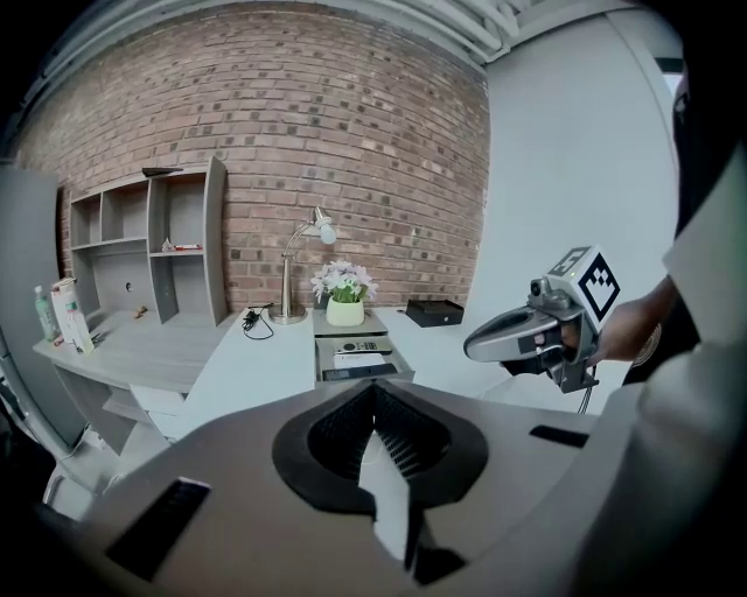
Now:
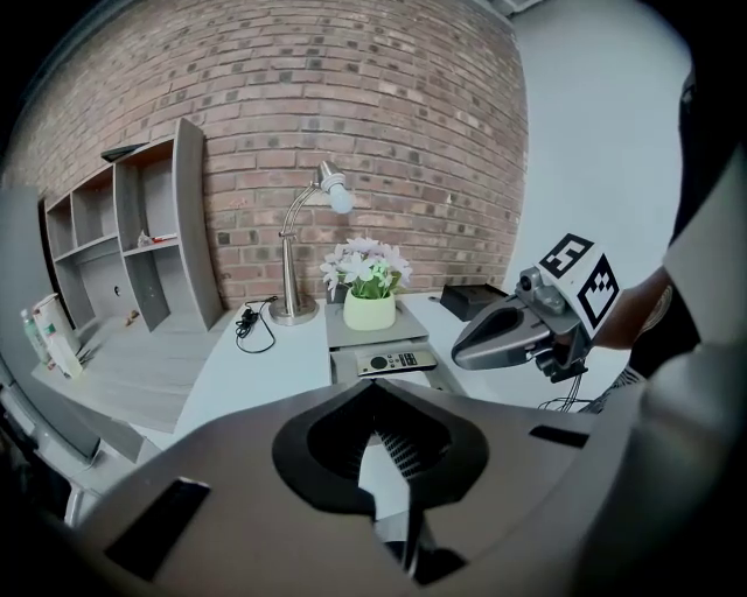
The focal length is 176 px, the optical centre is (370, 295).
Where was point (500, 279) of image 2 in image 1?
[463, 297]
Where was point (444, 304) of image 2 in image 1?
[409, 316]
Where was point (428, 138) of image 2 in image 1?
[398, 184]
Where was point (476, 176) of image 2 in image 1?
[437, 213]
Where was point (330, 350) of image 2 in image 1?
[315, 337]
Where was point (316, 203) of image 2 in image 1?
[310, 234]
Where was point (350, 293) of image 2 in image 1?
[332, 299]
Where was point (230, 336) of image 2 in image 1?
[237, 328]
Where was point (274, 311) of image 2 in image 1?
[272, 314]
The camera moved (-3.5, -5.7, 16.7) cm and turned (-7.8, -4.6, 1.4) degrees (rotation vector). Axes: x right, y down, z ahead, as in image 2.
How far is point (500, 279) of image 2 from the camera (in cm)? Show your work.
In image 1: (463, 297)
Lens distortion: too large to triangulate
Depth by eye ≈ 89.1 cm
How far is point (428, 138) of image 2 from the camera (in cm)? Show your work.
In image 1: (398, 184)
Lens distortion: too large to triangulate
Depth by eye ≈ 48.8 cm
